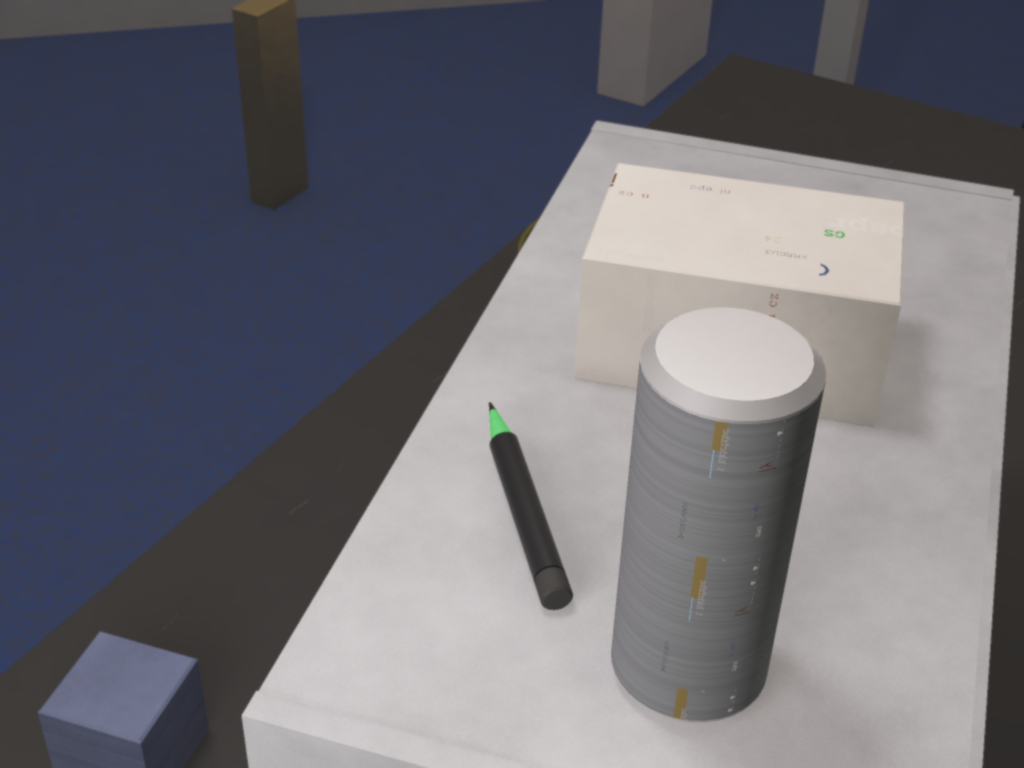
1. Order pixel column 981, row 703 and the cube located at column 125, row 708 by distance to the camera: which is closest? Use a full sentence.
Looking at pixel column 981, row 703 and the cube located at column 125, row 708, what sits nearer the lens is pixel column 981, row 703.
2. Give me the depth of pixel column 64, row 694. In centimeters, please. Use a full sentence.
By my estimate, pixel column 64, row 694 is 68.5 cm from the camera.
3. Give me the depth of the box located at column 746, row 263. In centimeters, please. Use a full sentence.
The range from the camera to the box located at column 746, row 263 is 57.8 cm.
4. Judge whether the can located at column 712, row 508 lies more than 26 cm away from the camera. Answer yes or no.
yes
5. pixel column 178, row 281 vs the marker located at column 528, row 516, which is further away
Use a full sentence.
Measured from the camera, the farther of pixel column 178, row 281 and the marker located at column 528, row 516 is pixel column 178, row 281.
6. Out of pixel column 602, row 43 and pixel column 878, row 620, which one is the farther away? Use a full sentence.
Given pixel column 602, row 43 and pixel column 878, row 620, the farther one from the lens is pixel column 602, row 43.
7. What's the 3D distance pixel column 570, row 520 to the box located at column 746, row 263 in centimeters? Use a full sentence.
Measured point to point, pixel column 570, row 520 and the box located at column 746, row 263 are 12.9 cm apart.
